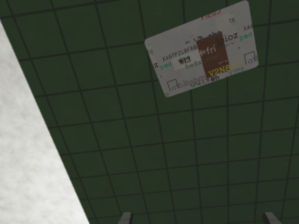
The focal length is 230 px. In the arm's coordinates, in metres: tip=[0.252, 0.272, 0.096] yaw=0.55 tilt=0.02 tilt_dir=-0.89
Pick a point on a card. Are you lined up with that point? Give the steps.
Card: pixel (204, 49)
Going straight down, the gripper lands at: (183, 121)
Offset right in the image ~ 0.015 m
Offset up in the image ~ 0.068 m
Image right, in the arm's axes = (cos(yaw), sin(yaw)) = (cos(0.55), sin(0.55)) = (0.853, 0.523)
Image up, in the arm's axes = (-sin(yaw), cos(yaw)) = (-0.523, 0.853)
Move = offset right * image right + offset up * image up = 0.015 * (0.853, 0.523) + 0.068 * (-0.523, 0.853) = (-0.023, 0.066) m
Goal = tip + move = (0.252, 0.272) + (-0.023, 0.066) = (0.229, 0.338) m
Length of the move = sqrt((-0.023)**2 + 0.066**2) = 0.070 m
Lined up (within 0.02 m)? 0.070 >= 0.02, so no
